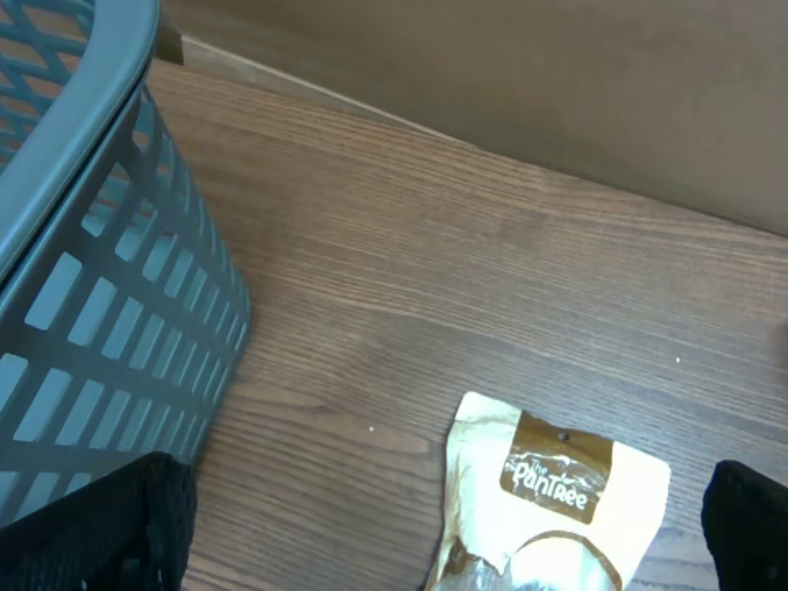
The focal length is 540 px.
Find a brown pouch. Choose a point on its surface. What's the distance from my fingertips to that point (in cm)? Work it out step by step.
Where the fingertips would meet: pixel (438, 485), depth ≈ 9.5 cm
Brown pouch: pixel (557, 493), depth ≈ 35.6 cm
Ahead = object depth - fingertip depth = 35.6 - 9.5 = 26.1 cm
Right of the fingertips ≈ 7.7 cm
Down from the fingertips ≈ 9.8 cm
Straight-line distance = √(ahead² + right² + down²) = √(26.1² + 7.7² + 9.8²) = 28.9 cm
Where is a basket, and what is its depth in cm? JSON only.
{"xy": [82, 293], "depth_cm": 18.6}
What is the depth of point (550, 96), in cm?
42.8
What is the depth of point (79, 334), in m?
0.193
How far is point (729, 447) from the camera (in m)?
0.391
